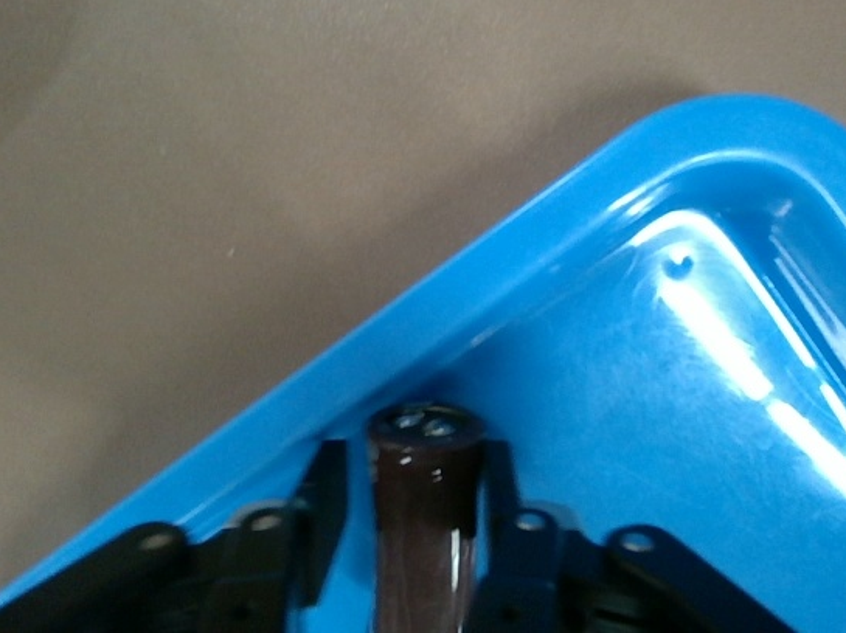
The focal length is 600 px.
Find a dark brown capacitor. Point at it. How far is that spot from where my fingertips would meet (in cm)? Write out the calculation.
Where the fingertips would meet: pixel (412, 494), depth ≈ 16.4 cm
Dark brown capacitor: pixel (423, 509), depth ≈ 13.6 cm
Ahead = object depth − fingertip depth = 13.6 − 16.4 = -2.8 cm
Right of the fingertips ≈ 0.4 cm
Down from the fingertips ≈ -0.7 cm
Total distance = √(ahead² + right² + down²) = √((-2.8)² + 0.4² + (-0.7)²) = 2.9 cm
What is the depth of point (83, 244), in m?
0.168
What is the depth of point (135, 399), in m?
0.174
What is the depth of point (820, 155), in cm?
12.5
